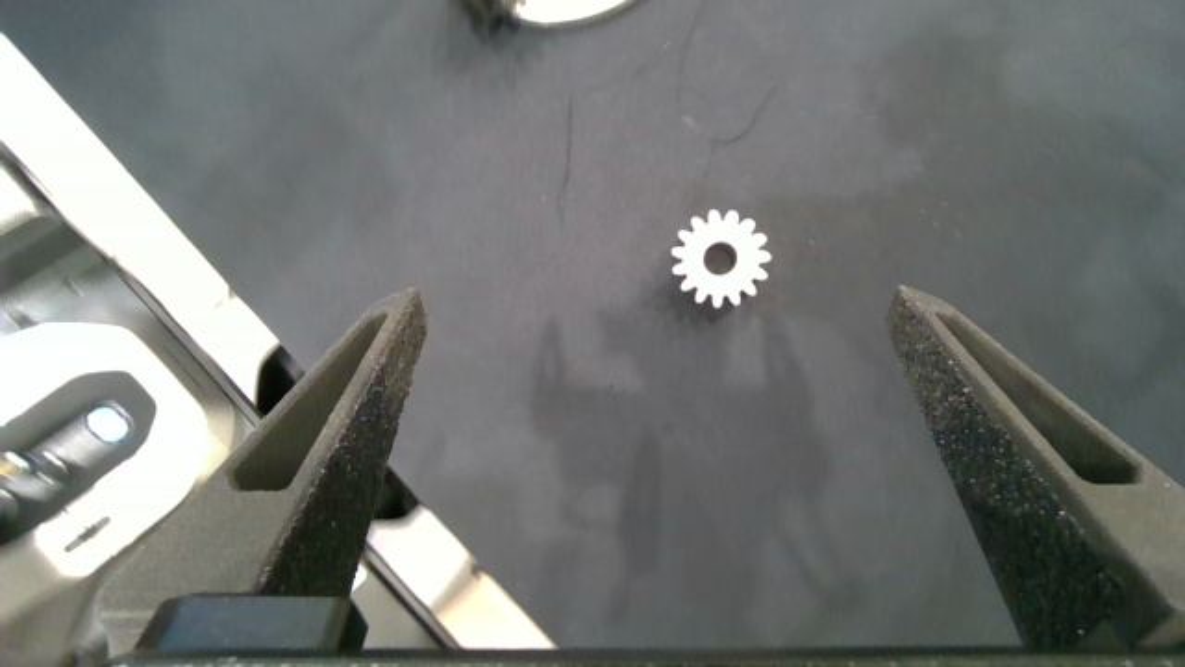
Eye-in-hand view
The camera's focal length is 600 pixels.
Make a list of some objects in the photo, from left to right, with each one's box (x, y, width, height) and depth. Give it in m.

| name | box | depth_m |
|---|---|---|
| white round object | [85, 406, 46, 39] | 0.362 |
| white plastic gear | [672, 209, 100, 100] | 0.256 |

